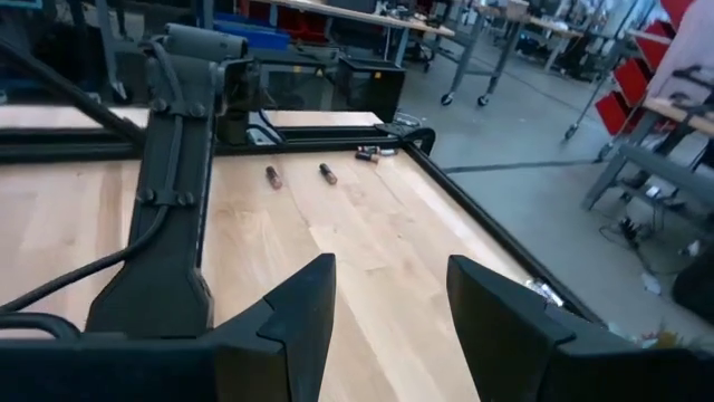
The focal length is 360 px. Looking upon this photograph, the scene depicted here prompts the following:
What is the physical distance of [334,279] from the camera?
0.096 metres

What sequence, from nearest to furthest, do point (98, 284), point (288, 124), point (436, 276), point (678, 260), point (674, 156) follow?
point (98, 284) < point (436, 276) < point (288, 124) < point (678, 260) < point (674, 156)

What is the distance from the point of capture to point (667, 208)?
237.8 cm

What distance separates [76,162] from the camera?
1.744ft

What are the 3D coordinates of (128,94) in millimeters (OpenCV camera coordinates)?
(-1557, -734, 2418)

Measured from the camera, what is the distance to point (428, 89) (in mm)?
4209

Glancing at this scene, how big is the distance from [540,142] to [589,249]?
5.514 ft

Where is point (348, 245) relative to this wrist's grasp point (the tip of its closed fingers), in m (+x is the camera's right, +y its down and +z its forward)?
(-0.025, 0.043, 0.415)

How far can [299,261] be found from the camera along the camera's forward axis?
476 mm

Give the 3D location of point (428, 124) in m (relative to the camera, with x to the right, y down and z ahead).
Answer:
(0.649, -0.723, 3.330)

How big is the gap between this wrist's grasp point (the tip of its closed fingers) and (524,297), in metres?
0.042

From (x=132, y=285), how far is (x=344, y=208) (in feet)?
1.310

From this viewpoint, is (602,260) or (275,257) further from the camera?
(602,260)

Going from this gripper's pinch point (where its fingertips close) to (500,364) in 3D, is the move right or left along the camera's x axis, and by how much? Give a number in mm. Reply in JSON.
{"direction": "right", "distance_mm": 19}

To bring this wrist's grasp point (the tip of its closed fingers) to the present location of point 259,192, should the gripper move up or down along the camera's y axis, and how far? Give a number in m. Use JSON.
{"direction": "up", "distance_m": 0.035}

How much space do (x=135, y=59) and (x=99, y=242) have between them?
2.608 m

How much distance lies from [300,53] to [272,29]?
1.058ft

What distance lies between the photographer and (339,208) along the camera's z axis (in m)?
0.588

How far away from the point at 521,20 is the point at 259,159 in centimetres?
385.1

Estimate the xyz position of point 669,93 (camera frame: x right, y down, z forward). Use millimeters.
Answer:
(2092, -737, 2397)

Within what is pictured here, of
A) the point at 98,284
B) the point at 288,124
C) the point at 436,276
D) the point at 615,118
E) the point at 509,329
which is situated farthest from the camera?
the point at 615,118

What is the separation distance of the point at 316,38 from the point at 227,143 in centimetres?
318.1

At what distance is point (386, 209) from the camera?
614mm

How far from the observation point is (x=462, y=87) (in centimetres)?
459.3

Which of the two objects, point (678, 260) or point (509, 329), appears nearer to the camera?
point (509, 329)

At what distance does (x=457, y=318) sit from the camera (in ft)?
0.315

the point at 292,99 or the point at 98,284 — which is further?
the point at 292,99
